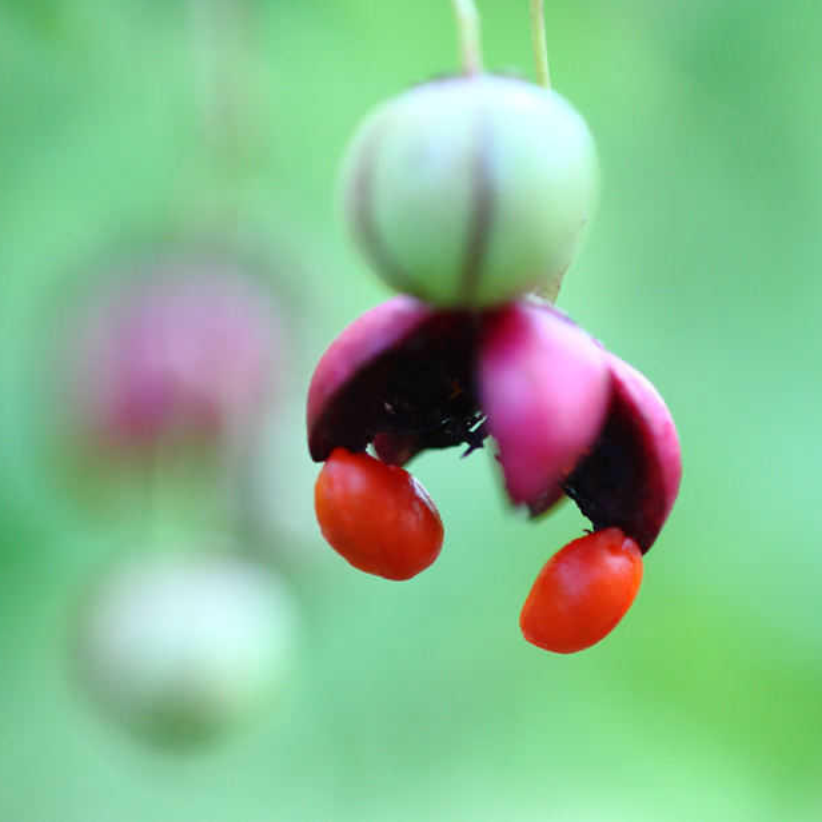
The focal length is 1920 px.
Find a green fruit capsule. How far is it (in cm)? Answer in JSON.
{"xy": [469, 190], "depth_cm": 7.9}
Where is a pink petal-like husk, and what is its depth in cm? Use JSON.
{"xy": [542, 398], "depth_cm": 8.1}
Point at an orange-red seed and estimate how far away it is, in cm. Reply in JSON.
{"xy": [376, 517], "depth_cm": 8.6}
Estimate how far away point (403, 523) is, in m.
0.086
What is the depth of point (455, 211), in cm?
7.9
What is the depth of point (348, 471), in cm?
8.7
